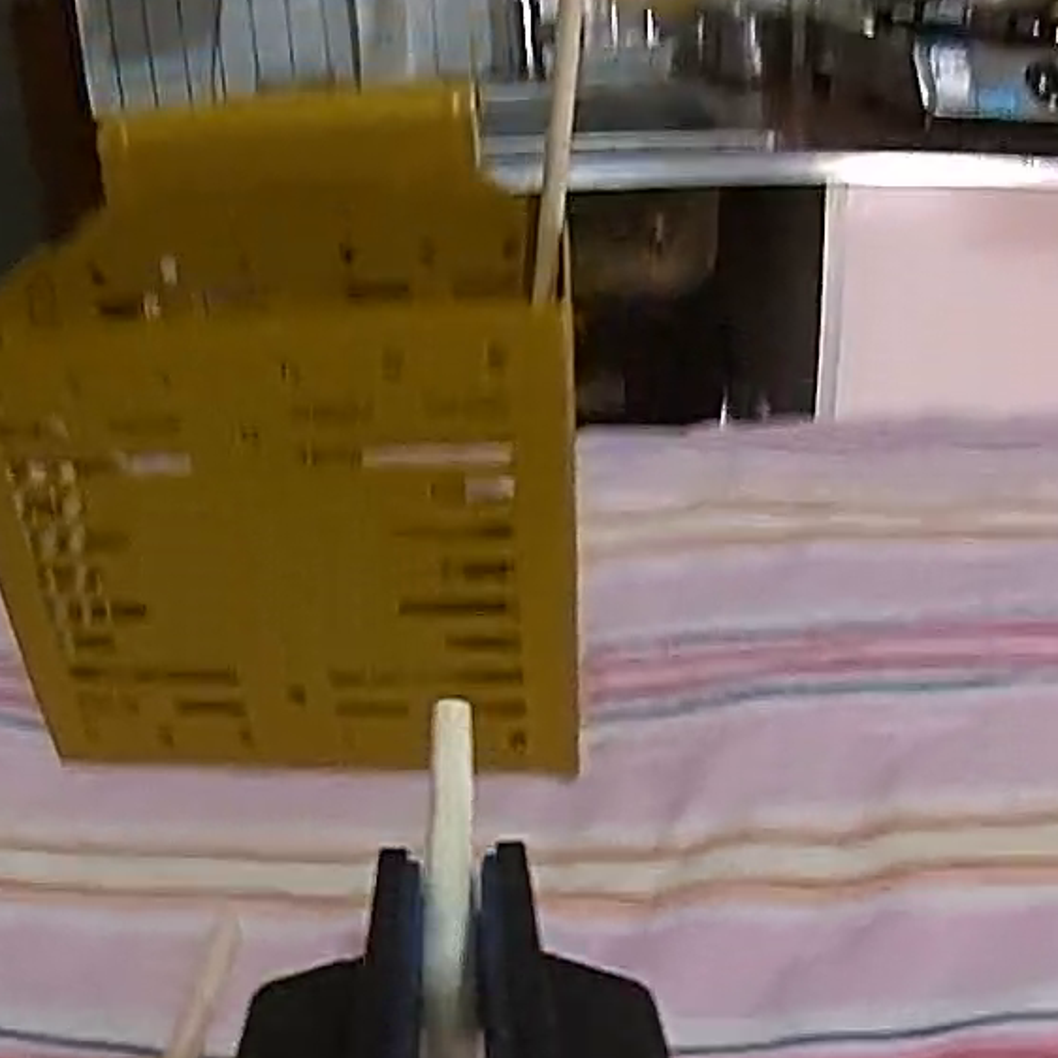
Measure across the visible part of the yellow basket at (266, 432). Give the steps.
Physical span: about 18.2 cm
Edges: (246, 101), (260, 763)
Span in the image = sqrt((260 - 246)^2 + (763 - 101)^2) = 662 px
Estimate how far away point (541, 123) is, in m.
1.126
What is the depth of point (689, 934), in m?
0.249
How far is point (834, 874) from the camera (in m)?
0.259
